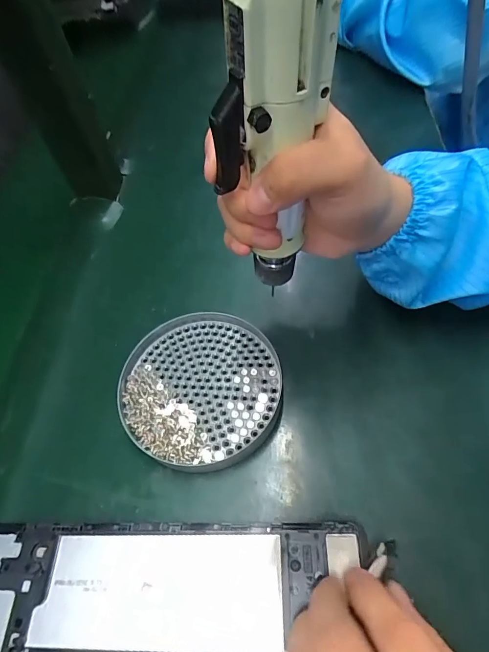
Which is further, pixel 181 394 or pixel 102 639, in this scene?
pixel 181 394

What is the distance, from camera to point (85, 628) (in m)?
0.208

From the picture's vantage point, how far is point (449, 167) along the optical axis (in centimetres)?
22.7

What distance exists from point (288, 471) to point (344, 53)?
58.2 centimetres

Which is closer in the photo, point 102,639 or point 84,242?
point 102,639

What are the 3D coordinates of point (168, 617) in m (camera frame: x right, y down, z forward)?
(-0.040, 0.154, 0.209)

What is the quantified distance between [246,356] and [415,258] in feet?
0.435

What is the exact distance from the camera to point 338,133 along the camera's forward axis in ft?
0.615

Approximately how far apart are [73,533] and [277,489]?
0.126 meters

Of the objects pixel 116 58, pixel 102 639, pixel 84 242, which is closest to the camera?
pixel 102 639

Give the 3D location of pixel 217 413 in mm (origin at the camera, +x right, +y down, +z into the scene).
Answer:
(-19, 60, 272)

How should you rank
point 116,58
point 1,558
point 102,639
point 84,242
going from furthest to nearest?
point 116,58
point 84,242
point 1,558
point 102,639

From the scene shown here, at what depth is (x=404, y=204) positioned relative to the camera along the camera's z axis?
223 millimetres

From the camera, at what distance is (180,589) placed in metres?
0.215

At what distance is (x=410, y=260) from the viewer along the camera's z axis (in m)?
0.244

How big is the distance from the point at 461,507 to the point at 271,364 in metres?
0.147

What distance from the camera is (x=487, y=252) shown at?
0.245 m

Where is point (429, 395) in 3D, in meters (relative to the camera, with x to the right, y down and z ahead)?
(0.133, 0.050, 0.283)

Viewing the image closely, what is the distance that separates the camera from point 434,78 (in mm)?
466

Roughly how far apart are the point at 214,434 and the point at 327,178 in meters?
0.174

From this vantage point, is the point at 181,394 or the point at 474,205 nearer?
the point at 474,205

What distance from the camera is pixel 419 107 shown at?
0.520 metres

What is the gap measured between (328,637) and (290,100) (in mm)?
217
